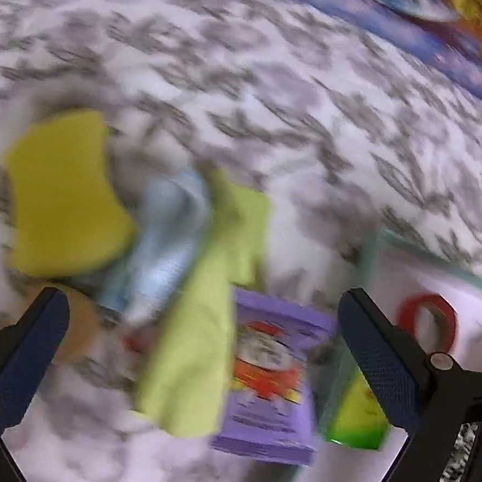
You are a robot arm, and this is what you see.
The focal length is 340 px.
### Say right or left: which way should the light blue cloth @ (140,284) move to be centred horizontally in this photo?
right

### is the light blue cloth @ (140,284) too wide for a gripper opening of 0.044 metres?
no

